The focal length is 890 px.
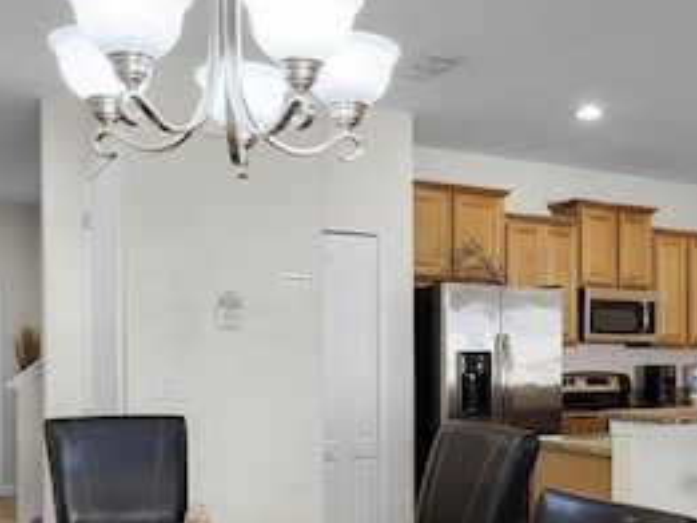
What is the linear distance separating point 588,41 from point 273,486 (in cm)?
256

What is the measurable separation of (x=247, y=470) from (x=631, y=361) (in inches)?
148

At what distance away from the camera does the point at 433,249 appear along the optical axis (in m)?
5.71

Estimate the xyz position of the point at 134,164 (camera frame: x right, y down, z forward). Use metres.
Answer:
(-0.98, -0.44, 4.25)

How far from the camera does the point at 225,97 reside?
2251 millimetres

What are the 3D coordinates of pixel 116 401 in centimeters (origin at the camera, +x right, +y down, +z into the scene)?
(-110, 67, 426)

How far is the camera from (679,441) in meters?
3.48

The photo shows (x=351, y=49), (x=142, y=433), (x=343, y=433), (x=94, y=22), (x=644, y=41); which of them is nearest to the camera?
(x=94, y=22)

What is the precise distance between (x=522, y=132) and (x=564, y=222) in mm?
959

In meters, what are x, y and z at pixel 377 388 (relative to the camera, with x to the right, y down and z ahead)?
(0.18, 0.75, 5.17)

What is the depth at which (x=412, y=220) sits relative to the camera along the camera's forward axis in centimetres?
552

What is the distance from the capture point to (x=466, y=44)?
4.07 meters

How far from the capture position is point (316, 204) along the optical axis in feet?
15.1

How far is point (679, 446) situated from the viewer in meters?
3.47

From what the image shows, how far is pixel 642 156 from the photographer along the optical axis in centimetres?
629

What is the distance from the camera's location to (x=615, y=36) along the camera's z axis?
3.97 meters

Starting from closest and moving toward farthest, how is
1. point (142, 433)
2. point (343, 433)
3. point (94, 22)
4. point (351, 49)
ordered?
1. point (94, 22)
2. point (351, 49)
3. point (142, 433)
4. point (343, 433)

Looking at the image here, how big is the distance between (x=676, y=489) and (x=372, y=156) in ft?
8.51

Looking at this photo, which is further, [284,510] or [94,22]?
[284,510]

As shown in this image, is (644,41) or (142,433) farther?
(644,41)

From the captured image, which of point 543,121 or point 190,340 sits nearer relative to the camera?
point 190,340

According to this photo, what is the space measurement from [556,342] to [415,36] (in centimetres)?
245

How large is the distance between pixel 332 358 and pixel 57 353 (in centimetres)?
148
